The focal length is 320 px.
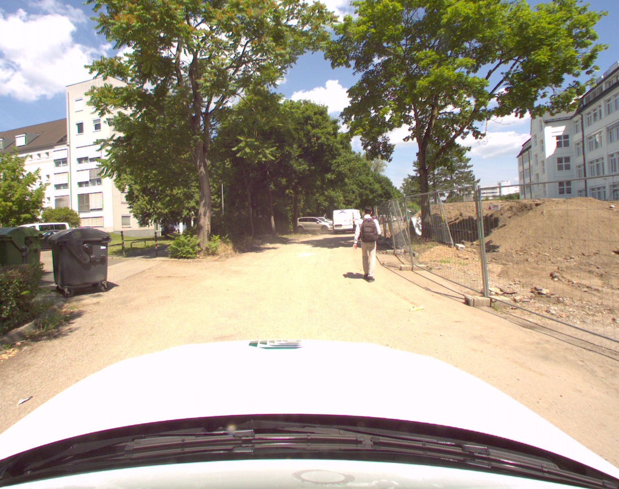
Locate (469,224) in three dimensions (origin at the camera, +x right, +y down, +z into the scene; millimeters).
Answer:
(7514, -1016, 16673)

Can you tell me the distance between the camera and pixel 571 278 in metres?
7.84

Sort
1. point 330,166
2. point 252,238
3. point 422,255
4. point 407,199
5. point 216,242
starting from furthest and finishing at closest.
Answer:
point 330,166
point 252,238
point 216,242
point 422,255
point 407,199

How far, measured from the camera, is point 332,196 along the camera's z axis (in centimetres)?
4446

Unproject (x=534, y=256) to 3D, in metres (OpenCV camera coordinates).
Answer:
(7.24, 0.33, 11.70)

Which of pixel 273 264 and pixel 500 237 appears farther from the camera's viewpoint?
pixel 500 237

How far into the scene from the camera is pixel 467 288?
7137 millimetres

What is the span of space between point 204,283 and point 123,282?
2.20m

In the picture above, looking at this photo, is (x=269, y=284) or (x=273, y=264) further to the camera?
(x=273, y=264)

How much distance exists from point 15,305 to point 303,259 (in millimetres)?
8928

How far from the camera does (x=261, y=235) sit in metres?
23.2

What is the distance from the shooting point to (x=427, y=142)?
54.9 feet

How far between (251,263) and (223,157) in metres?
7.81

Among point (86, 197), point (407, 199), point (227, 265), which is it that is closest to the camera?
point (407, 199)

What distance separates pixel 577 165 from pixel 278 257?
68.7 meters

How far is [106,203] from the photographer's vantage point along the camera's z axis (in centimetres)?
3716

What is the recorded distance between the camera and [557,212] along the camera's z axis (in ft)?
41.9

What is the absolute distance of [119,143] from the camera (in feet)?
40.3

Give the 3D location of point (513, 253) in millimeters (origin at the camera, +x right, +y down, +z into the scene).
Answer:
(6947, 239, 12312)

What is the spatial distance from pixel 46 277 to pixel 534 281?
9.31m

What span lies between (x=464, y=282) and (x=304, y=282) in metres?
3.48

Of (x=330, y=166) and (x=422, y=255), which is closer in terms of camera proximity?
(x=422, y=255)

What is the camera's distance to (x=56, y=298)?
5230mm
